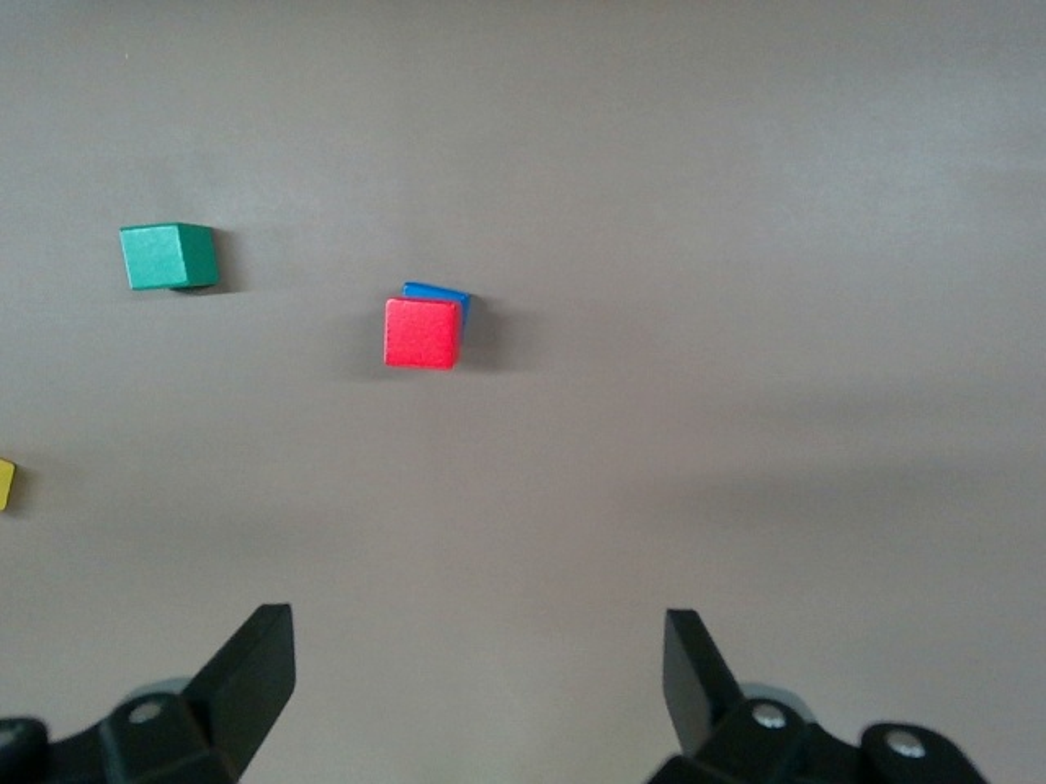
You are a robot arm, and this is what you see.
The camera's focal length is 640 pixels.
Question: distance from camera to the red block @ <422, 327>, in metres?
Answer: 0.454

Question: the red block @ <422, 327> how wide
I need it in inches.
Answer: 2.1

